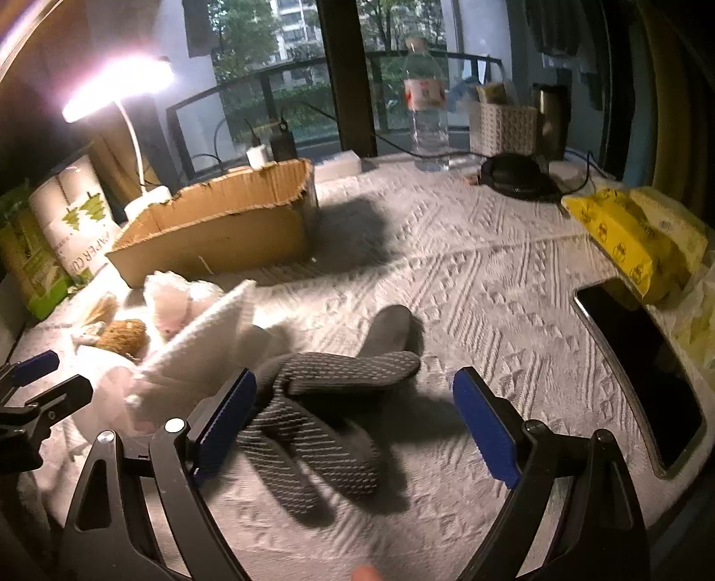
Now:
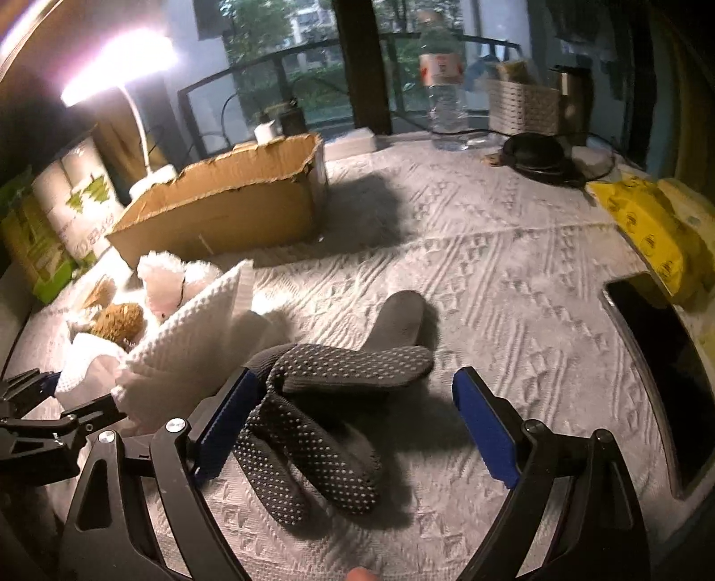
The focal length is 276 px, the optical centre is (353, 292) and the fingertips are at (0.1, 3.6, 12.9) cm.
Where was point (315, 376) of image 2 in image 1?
[318, 379]
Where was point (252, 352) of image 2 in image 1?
[258, 362]
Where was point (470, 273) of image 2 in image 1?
[451, 287]
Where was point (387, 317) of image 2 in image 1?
[377, 329]
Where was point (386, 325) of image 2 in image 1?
[376, 336]
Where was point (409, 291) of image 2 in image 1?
[396, 305]
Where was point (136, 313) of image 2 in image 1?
[141, 329]
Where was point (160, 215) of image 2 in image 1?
[161, 236]
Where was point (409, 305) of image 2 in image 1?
[396, 318]
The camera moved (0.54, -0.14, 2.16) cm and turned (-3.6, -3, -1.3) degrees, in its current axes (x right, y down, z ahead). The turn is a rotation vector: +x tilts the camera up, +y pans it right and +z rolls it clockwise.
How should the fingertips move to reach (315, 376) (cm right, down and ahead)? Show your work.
In image 1: (318, 379)
Lens distortion: small
With the camera's turn undone = (318, 379) rotated by (3.6, 3, 1.3) degrees = (331, 359)
Shift in y = 359 - 376 = -17 px
Pixels from centre = 359 - 292 = 67 px
Depth = (focal length × move down - pixels from centre × move ahead) / shift = (276 × (-0.14) - 67 × 2.16) / (-17) = (-38.64 - 144.72) / (-17) = -183.36 / (-17) = 10.8 cm
Right of the camera ≈ -1.6 cm
Down from the camera ≈ 3.4 cm
Offset = (right, down, depth) - fingertips = (-1.6, 3.4, 10.8) - (0.1, 3.6, 12.9) = (-1.7, -0.2, -2.1) cm
Between the fingers? yes
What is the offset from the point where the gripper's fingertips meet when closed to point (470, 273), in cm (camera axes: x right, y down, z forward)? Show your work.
In image 1: (451, 287)
Lens distortion: small
With the camera's turn undone = (451, 287) rotated by (3.6, 3, 1.3) degrees = (468, 272)
Shift in x = 468 - 470 = -2 px, too small to triangulate
Depth by eye ≈ 18.0 cm
Right of the camera ≈ 8.2 cm
Down from the camera ≈ -1.3 cm
Offset = (right, down, depth) - fingertips = (8.2, -1.3, 18.0) - (0.1, 3.6, 12.9) = (8.1, -4.9, 5.1) cm
Between the fingers? no
